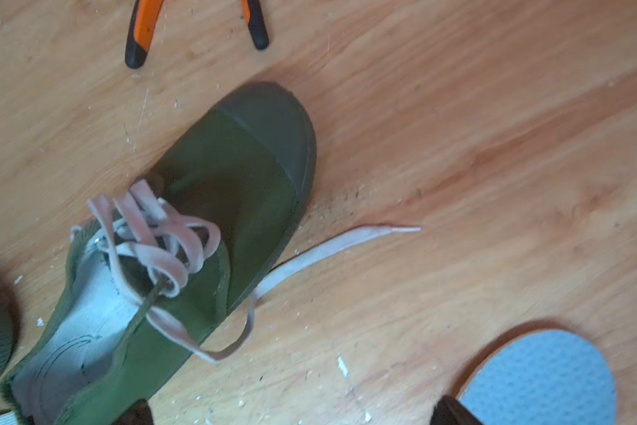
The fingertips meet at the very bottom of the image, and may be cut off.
the green canvas shoe at [165, 266] along-axis offset from the fingertips (mm): 56
TCP lateral offset to the green canvas shoe at [165, 266] (mm): left by 59
wrist-cam vertical offset from the tool axis to the green canvas shoe at [165, 266] (mm): up by 15
